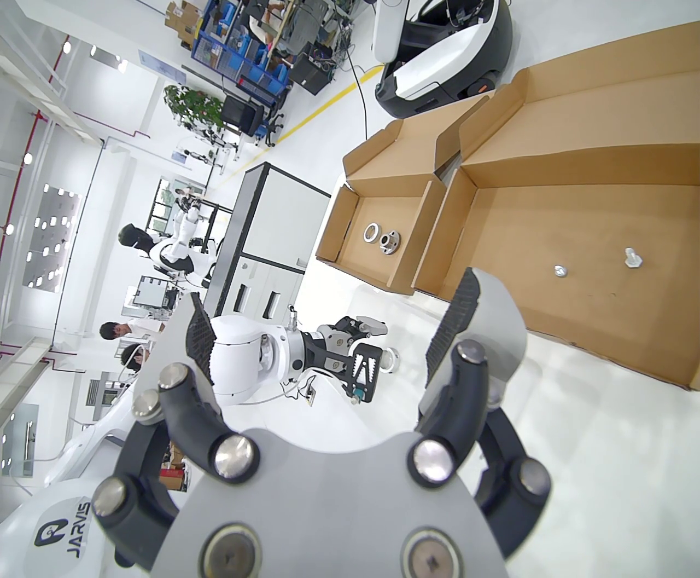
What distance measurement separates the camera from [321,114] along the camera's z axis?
3012mm

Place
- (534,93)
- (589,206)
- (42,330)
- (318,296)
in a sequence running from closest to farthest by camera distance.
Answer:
(589,206)
(534,93)
(318,296)
(42,330)

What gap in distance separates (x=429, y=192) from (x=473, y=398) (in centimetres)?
45.6

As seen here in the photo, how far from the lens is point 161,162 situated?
5.33 metres

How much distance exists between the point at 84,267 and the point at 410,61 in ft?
21.14

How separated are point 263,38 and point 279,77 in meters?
0.90

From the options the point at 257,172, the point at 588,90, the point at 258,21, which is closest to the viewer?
the point at 588,90

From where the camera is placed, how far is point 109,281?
203.57 inches

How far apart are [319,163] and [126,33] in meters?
3.59

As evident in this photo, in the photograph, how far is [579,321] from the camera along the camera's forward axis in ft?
0.96

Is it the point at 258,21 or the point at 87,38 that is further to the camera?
the point at 87,38

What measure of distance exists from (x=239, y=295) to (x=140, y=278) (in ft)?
18.11

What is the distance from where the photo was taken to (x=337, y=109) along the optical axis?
2.72 m

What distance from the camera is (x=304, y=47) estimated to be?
3.01 meters

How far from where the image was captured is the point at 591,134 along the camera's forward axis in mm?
280

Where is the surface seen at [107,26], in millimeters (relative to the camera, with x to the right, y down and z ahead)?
(-3098, -3490, 3167)

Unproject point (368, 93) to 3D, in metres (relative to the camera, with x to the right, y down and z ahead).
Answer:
(0.288, -1.700, 2.298)

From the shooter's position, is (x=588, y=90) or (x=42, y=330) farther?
(x=42, y=330)

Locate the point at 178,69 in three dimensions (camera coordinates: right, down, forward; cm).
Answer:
(-250.8, -338.9, 396.8)

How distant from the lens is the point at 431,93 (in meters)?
1.29

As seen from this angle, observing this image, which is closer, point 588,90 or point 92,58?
point 588,90

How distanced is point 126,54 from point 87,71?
1.30 meters

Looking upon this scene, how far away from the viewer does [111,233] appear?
5.09 meters
